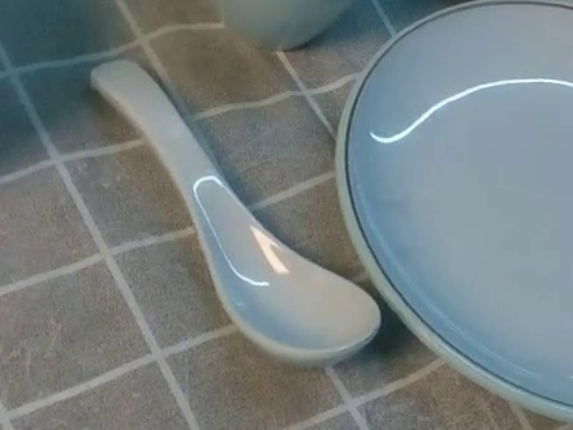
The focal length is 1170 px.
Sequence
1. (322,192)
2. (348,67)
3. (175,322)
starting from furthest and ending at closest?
1. (348,67)
2. (322,192)
3. (175,322)

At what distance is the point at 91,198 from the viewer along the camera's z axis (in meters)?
0.391

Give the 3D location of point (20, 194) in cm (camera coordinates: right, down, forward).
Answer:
(-8.4, -0.6, 38.7)

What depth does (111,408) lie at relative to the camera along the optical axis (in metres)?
0.352

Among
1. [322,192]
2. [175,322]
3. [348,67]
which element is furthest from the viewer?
[348,67]

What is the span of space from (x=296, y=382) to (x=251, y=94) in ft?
0.373

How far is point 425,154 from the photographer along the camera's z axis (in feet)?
1.372

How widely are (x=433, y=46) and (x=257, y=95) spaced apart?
0.067 meters

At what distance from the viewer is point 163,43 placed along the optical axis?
0.433 m

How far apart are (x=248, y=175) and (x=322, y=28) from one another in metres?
0.067

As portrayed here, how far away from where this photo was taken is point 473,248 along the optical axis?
39.8cm

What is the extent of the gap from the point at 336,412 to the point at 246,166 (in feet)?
0.309

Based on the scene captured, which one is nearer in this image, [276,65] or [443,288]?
[443,288]

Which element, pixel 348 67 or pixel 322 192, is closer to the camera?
pixel 322 192

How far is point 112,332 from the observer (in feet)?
1.197

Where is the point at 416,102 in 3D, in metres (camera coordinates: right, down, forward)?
(0.047, -0.041, 0.426)

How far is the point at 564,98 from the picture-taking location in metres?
0.447

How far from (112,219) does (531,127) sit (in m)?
0.159

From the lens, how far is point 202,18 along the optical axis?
44.3 cm

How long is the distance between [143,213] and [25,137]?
0.153 ft

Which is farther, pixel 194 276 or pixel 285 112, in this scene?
pixel 285 112

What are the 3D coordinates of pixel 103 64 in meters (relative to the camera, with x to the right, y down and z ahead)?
(-0.062, -0.051, 0.418)

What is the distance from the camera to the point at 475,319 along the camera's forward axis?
379 mm
